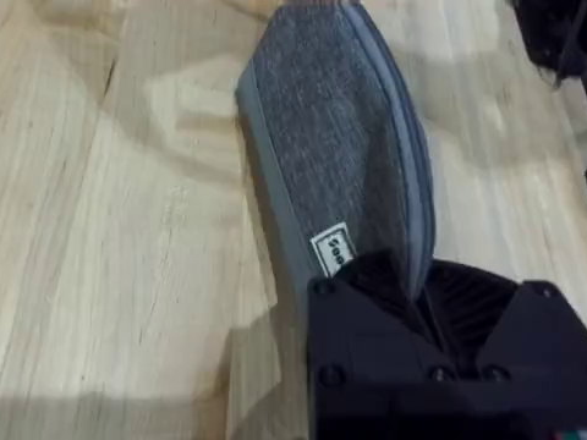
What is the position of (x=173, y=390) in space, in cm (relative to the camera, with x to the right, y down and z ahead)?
(-6.1, 8.6, 22.5)

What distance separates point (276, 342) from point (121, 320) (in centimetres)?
8.3

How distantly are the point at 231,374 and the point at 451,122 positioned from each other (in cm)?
26.2

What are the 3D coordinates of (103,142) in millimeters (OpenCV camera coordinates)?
(-112, -46, 265)

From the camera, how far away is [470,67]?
397 mm

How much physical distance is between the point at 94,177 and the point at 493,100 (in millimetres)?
328

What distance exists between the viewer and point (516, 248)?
1.086 ft

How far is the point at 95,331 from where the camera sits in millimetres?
225

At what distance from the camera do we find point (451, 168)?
13.52 inches

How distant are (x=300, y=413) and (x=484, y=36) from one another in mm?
379

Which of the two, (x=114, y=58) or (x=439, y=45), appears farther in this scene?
(x=439, y=45)

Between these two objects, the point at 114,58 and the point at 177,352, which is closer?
the point at 177,352

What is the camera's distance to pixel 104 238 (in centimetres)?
24.4

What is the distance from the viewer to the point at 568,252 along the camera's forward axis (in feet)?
1.135

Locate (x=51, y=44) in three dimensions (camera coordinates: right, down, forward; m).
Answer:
(-0.149, -0.108, 0.280)

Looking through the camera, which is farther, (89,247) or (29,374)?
(89,247)

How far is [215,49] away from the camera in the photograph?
31.7 cm

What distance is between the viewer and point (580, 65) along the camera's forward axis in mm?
445

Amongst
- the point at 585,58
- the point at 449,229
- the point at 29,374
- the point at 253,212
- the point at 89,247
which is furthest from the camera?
the point at 585,58

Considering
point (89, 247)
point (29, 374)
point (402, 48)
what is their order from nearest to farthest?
point (29, 374)
point (89, 247)
point (402, 48)

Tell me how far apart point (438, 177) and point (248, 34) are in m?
0.177

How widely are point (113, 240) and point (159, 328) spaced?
5.5 centimetres

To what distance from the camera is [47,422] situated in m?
0.205
